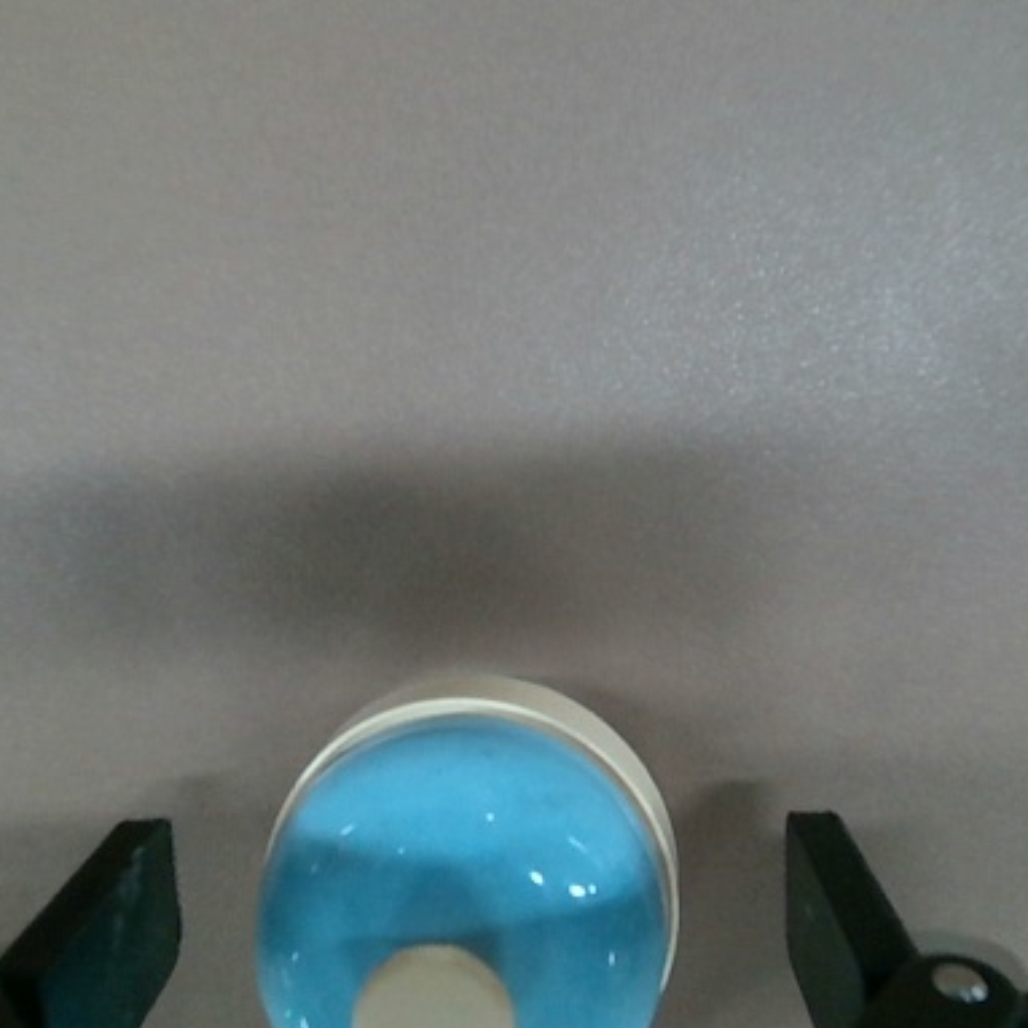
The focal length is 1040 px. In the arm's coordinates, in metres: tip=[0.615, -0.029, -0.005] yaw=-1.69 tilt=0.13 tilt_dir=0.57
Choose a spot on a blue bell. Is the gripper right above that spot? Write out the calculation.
Blue bell: at (473, 905)
Going straight down, the gripper lands at: (479, 836)
Offset right in the image: about 0.004 m
Offset up in the image: about 0.003 m
Image right, in the arm's axes = (cos(yaw), sin(yaw)) = (cos(-1.69), sin(-1.69)) = (-0.119, -0.993)
Image up, in the arm's axes = (-sin(yaw), cos(yaw)) = (0.993, -0.119)
Move = offset right * image right + offset up * image up = 0.004 * (-0.119, -0.993) + 0.003 * (0.993, -0.119) = (0.003, -0.004) m
New position = tip + move = (0.615, -0.029) + (0.003, -0.004) = (0.618, -0.033) m
Distance to move = sqrt(0.003^2 + (-0.004)^2) = 0.005 m
Lined up (within 0.02 m)? 0.005 < 0.02, so yes
